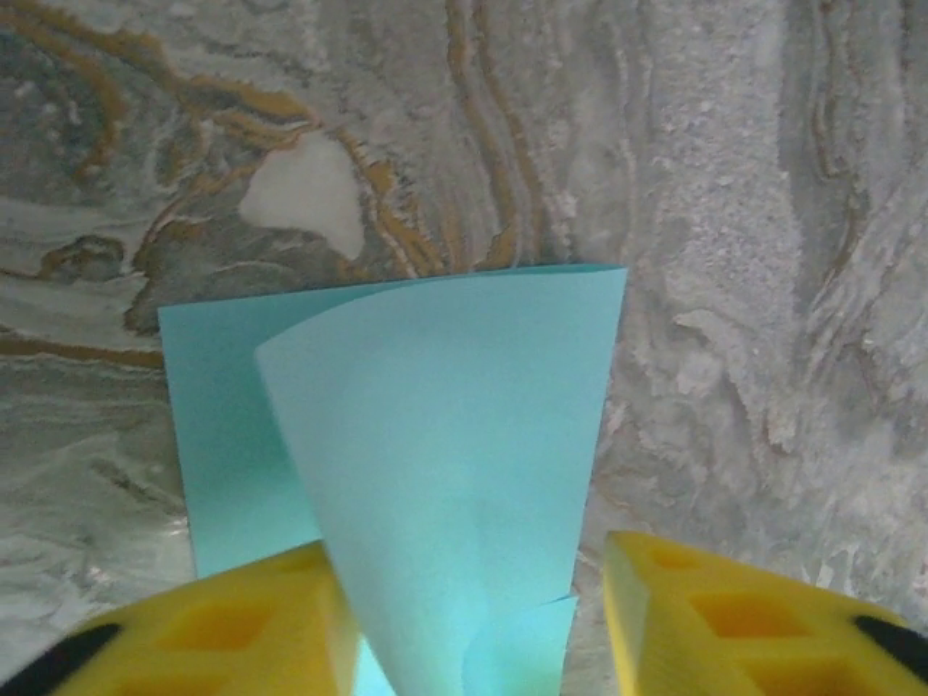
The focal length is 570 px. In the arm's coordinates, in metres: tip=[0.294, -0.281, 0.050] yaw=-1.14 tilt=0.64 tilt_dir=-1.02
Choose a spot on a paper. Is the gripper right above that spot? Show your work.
Paper: pixel (416, 383)
Going straight down, the gripper lands at: (400, 486)
Gap right in the image ≈ 0.007 m
Gap up in the image ≈ 0.019 m
Image right, in the arm's axes = (cos(yaw), sin(yaw)) = (cos(-1.14), sin(-1.14)) = (0.418, -0.909)
Image up, in the arm's axes = (-sin(yaw), cos(yaw)) = (0.909, 0.418)
Move = gap right · image right + gap up · image up = 0.007 · (0.418, -0.909) + 0.019 · (0.909, 0.418) = (0.020, 0.002) m
Target = tip + move = (0.294, -0.281) + (0.020, 0.002) = (0.314, -0.279) m
Length of the move = √(0.020² + 0.002²) = 0.02010 m
Lined up (within 0.02 m)? 0.02010 ≥ 0.02, so no
